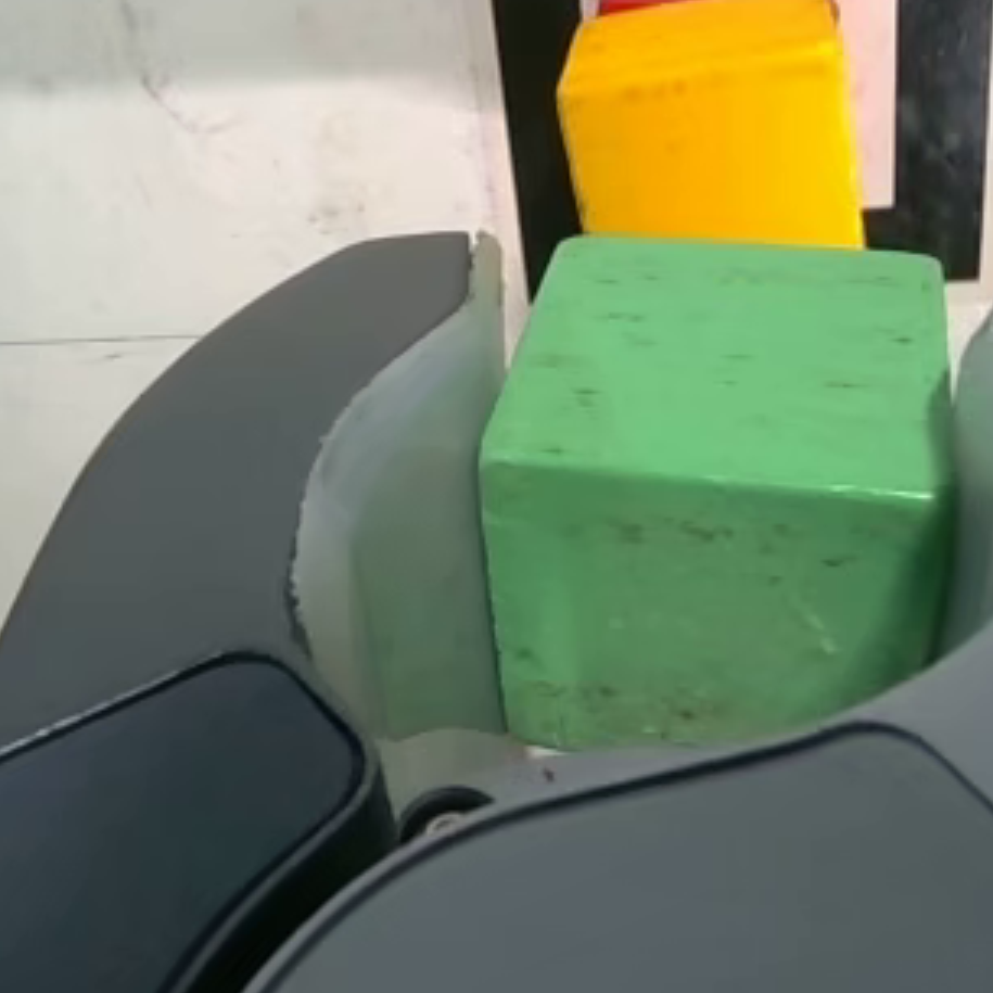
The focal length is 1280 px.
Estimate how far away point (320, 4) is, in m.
0.263
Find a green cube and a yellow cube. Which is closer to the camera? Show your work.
Green cube: at (717, 480), depth ≈ 10.0 cm
Yellow cube: at (704, 109), depth ≈ 18.1 cm
Comparison: 10.0 < 18.1
Closer: green cube
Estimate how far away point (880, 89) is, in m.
0.255
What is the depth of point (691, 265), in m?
0.122
